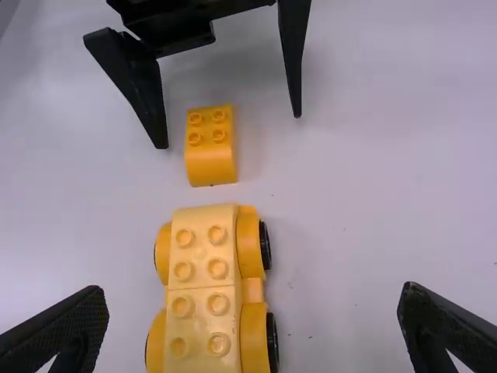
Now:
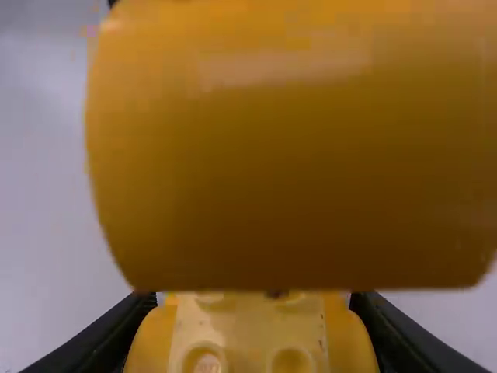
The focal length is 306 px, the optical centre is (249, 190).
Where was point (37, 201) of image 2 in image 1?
[73, 233]
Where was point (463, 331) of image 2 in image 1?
[335, 305]
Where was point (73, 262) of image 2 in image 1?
[103, 274]
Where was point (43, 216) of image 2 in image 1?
[79, 244]
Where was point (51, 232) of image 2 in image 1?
[86, 255]
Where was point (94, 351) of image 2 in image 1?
on the gripper
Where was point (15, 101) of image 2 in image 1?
[41, 149]
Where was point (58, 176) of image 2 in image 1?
[83, 212]
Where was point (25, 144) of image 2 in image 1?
[56, 188]
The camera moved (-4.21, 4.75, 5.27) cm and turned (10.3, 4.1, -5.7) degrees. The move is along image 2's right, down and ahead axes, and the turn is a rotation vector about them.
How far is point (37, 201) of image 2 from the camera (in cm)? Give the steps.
In image 1: (73, 233)
Lens distortion: small
Corrected for the turn = (73, 233) rotated by (-10.3, -4.1, 5.7) degrees = (28, 274)
Disparity in y = 274 - 201 = 73 px
Pixels from centre = 274 - 190 = 84 px
Depth = (focal length * move down - pixels from centre * move ahead) / disparity = (306 * 4.75 - 84 * 5.27) / 73 = (1453.5 - 442.68) / 73 = 1010.82 / 73 = 13.8 cm
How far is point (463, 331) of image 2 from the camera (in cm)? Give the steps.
In image 1: (335, 305)
Lens distortion: small
Corrected for the turn = (335, 305) rotated by (-10.3, -4.1, 5.7) degrees = (303, 378)
Disparity in x = 303 - 463 = -160 px
Pixels from centre = 303 - 249 = 54 px
Depth = (focal length * move right - pixels from centre * move ahead) / disparity = (306 * (-4.21) - 54 * 5.27) / (-160) = (-1288.26 - 284.58) / (-160) = -1572.84 / (-160) = 9.8 cm
